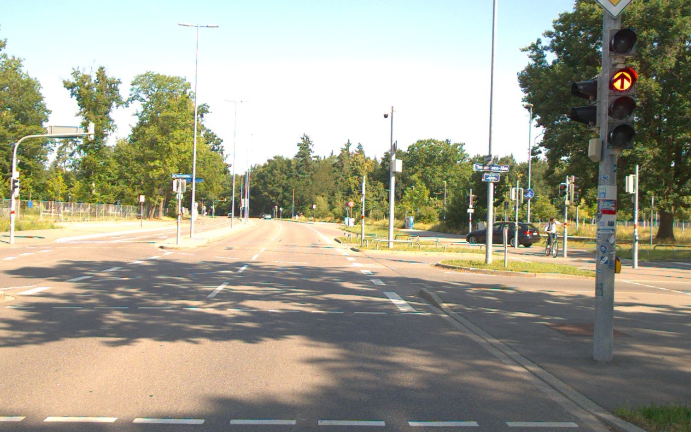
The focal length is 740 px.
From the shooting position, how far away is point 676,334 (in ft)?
32.4

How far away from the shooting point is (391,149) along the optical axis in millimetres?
33183

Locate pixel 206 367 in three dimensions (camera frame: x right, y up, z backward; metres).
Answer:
(-1.40, -1.45, -7.45)

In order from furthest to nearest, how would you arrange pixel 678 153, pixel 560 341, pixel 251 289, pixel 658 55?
pixel 678 153, pixel 658 55, pixel 251 289, pixel 560 341

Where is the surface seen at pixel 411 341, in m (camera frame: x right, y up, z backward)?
(0.81, -1.47, -9.19)

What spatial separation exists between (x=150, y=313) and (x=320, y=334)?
303 cm

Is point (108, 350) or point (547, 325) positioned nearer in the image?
point (108, 350)

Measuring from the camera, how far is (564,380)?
702cm

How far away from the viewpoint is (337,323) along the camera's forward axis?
10.6 m

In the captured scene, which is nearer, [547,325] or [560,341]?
[560,341]

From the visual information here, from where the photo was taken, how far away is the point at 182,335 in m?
9.18

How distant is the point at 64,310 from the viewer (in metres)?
11.5

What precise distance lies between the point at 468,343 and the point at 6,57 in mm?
55548

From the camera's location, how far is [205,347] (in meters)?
8.52

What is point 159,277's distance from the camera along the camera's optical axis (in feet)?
57.5

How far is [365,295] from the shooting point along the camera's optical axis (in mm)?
14298

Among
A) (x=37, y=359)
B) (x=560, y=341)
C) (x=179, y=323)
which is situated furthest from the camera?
(x=179, y=323)

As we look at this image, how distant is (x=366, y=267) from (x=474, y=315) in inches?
412

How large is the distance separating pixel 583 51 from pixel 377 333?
47277 millimetres

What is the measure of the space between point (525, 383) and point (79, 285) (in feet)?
36.1

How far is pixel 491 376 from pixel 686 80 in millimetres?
46952

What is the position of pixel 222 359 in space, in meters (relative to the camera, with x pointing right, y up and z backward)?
(-1.28, -1.43, -7.72)

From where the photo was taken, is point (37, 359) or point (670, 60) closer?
point (37, 359)
